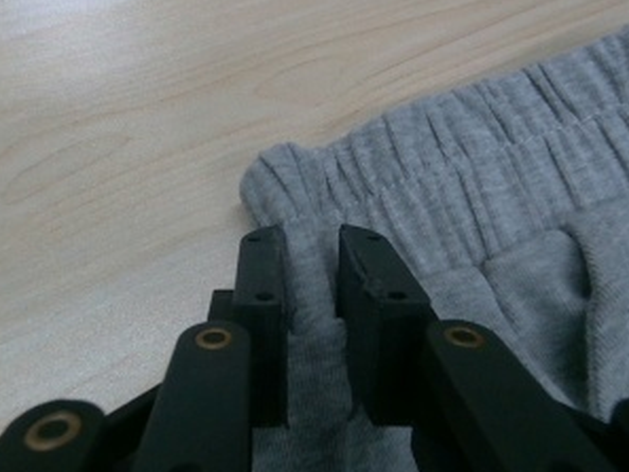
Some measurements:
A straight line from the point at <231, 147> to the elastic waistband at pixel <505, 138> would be 7.4cm long.
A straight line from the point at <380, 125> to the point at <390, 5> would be 5.6cm long.
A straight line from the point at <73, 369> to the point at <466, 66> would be 14.6cm long.
